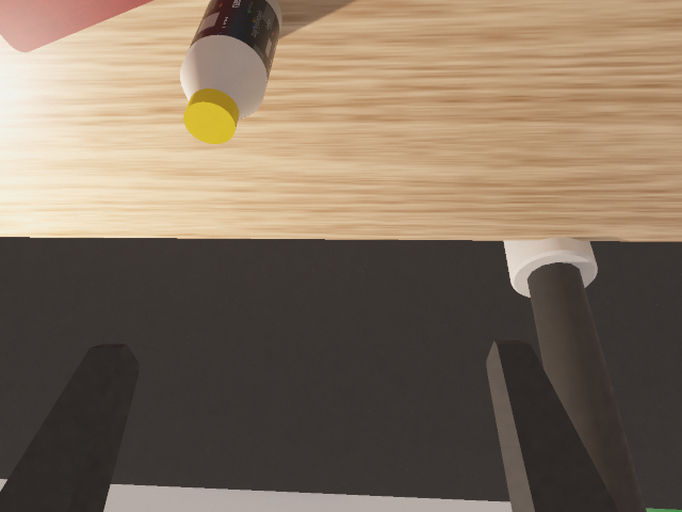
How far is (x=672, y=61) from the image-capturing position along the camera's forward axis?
1.296ft

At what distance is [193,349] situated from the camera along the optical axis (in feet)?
8.169

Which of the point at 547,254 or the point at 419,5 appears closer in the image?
the point at 419,5

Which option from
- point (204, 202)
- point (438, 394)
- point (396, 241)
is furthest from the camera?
point (438, 394)

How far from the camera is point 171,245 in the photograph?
1882 mm

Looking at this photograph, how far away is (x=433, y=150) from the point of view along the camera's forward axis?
475mm

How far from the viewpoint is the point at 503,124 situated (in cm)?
44.8

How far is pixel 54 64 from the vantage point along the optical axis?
0.427 m

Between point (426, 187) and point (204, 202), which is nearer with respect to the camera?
point (426, 187)

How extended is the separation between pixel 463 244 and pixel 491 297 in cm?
34.4

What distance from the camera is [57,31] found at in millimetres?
404

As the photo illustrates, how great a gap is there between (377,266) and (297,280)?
31.7 cm

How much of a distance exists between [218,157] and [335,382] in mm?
2312

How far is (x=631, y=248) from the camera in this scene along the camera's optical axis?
1751mm

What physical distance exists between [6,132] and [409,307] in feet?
5.751

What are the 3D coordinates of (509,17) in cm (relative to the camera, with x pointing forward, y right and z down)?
(37.6, 12.1, -17.0)

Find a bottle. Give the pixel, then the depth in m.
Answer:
(229, 65), 0.310 m

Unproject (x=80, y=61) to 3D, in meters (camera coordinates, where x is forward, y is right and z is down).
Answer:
(0.423, -0.209, -0.156)
